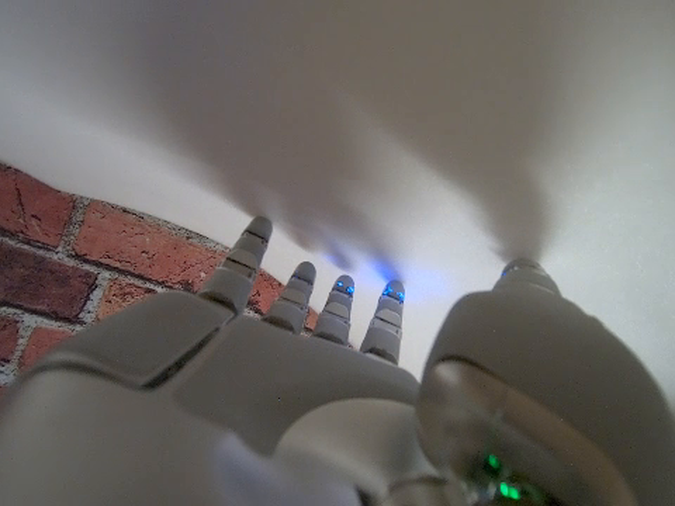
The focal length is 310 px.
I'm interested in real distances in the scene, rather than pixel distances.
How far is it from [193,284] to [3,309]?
0.576 feet

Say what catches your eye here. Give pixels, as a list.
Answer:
- white foam (461, 127)

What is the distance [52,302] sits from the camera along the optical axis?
1.167 ft

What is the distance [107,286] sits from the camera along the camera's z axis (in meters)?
0.37

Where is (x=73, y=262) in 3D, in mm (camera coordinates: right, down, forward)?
(-286, 10, 358)

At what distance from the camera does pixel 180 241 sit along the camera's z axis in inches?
15.46

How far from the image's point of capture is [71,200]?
35.2cm

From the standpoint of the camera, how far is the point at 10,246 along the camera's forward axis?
1.110 feet

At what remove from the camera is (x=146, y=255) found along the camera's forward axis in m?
0.38

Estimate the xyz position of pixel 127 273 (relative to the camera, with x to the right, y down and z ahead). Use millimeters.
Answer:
(-242, 23, 377)

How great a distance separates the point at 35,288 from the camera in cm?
34.9

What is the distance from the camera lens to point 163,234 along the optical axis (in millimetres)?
385
